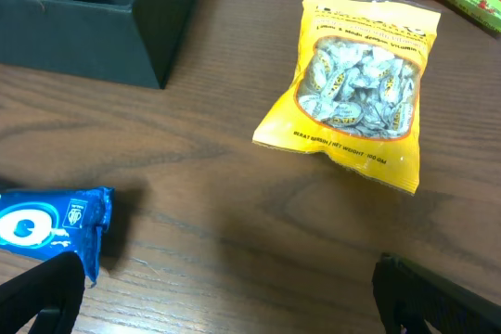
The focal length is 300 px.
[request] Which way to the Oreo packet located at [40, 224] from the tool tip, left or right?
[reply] left
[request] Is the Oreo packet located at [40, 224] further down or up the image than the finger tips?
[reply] Up
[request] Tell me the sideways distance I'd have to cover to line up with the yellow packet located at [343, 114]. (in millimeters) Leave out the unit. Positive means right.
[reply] 77
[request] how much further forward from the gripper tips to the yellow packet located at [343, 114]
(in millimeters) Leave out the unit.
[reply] 125
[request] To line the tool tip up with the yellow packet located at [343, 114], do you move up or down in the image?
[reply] up
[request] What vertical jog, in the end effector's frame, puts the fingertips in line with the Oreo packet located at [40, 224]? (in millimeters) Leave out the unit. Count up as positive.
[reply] -29
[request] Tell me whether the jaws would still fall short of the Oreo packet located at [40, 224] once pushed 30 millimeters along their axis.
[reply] Yes
